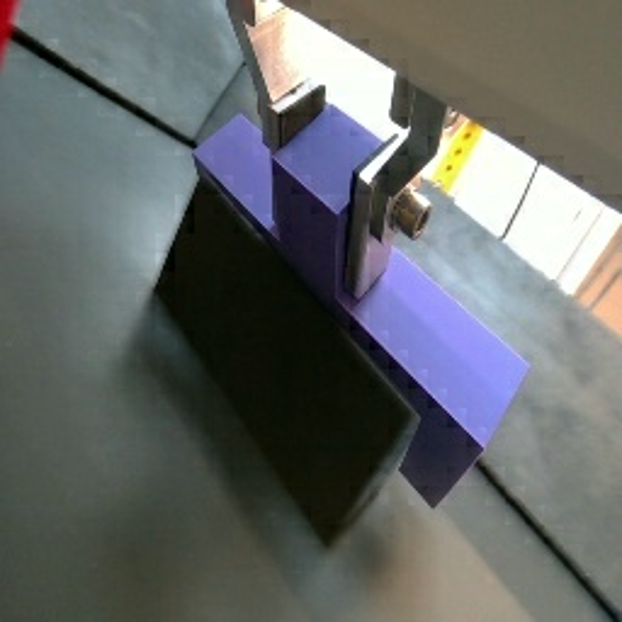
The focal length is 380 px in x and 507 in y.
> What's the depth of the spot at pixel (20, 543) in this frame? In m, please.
I'd say 0.077 metres.
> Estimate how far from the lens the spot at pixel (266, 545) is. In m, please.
0.118 metres or so.
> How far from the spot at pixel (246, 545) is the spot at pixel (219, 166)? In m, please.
It comes to 0.124 metres.
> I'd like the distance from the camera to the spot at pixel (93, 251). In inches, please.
I'd say 6.8 inches.
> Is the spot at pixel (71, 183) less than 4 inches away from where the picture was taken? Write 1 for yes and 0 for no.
0
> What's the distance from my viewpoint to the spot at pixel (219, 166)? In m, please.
The spot at pixel (219, 166) sits about 0.177 metres away.
